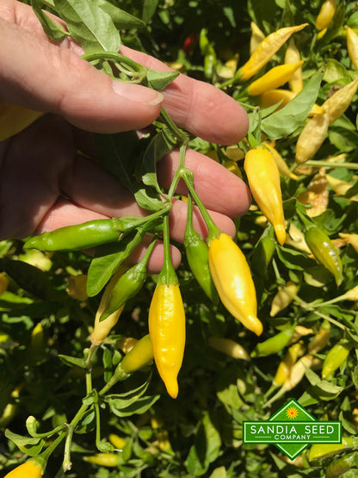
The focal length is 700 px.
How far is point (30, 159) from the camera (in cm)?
31.4
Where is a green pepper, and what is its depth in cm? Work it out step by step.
Pixel: (198, 256)
Edges: (188, 196), (214, 303)
Span in the image = √((214 - 188)² + (303 - 196)²) = 110 px
Real span ≈ 4.2 cm
Depth = focal length × real span / span in the image = 700 × 4.2 / 110 = 26.7 cm
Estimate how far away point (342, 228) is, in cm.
33.8
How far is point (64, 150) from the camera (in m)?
0.32
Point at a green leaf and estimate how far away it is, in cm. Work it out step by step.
Pixel: (293, 110)
Edges: (268, 138), (324, 69)
Span in the image = √((324 - 268)² + (138 - 69)²) = 89 px
Real span ≈ 3.5 cm
Depth = focal length × real span / span in the image = 700 × 3.5 / 89 = 27.5 cm
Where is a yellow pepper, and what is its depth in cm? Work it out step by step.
Pixel: (168, 333)
Edges: (165, 283), (172, 397)
Span in the image = √((172 - 165)² + (397 - 283)²) = 114 px
Real span ≈ 4.1 cm
Depth = focal length × real span / span in the image = 700 × 4.1 / 114 = 25.2 cm
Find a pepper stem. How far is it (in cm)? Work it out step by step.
Pixel: (202, 210)
Edges: (184, 170), (215, 238)
Span in the image = √((215 - 184)² + (238 - 170)²) = 75 px
Real span ≈ 2.8 cm
Depth = focal length × real span / span in the image = 700 × 2.8 / 75 = 26.1 cm
